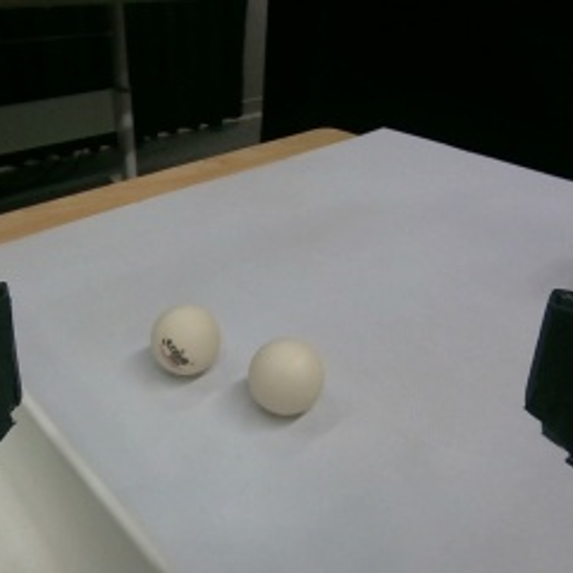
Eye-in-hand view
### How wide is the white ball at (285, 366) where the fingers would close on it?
1.5 inches.

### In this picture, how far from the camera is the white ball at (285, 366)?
10.2 inches.

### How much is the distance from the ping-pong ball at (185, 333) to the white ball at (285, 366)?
2.3 inches.

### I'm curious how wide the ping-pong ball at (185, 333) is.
1.5 inches.

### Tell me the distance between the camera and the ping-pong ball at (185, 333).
11.2 inches.

